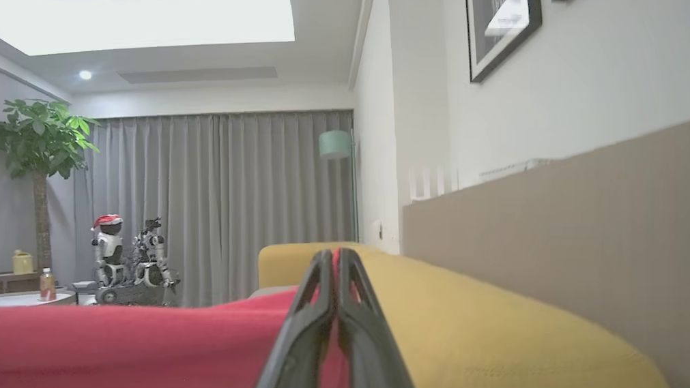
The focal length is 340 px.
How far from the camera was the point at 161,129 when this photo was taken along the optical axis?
3578mm

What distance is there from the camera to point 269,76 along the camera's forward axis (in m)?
3.541

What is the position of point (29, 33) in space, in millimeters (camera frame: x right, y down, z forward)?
(-2368, -1220, 2489)

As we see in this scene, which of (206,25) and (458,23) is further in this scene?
(206,25)

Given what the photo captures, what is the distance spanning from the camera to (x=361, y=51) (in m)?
2.911

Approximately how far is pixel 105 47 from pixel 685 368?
3638mm

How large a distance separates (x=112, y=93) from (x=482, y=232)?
4.066m

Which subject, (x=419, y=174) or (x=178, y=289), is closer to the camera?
(x=419, y=174)

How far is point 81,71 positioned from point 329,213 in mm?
2768

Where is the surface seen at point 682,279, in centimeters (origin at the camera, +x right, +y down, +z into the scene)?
(36.6, 9.2, 35.5)

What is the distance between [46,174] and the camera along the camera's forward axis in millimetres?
2749

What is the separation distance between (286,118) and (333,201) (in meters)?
1.010

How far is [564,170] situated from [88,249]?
4.145 meters

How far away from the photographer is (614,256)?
0.445m

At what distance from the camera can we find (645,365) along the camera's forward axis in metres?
0.315

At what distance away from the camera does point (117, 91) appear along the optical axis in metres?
3.558

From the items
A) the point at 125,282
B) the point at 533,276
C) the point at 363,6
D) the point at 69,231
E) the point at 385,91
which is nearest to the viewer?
the point at 533,276

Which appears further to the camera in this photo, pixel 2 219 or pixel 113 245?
pixel 113 245

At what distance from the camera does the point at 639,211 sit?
413 mm

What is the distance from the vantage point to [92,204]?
11.183 ft

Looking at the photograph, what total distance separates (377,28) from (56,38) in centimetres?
246.6

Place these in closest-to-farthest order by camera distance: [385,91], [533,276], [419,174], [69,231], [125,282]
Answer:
[533,276]
[419,174]
[385,91]
[125,282]
[69,231]

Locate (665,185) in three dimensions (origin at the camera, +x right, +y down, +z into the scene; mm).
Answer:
(361, -10, 383)
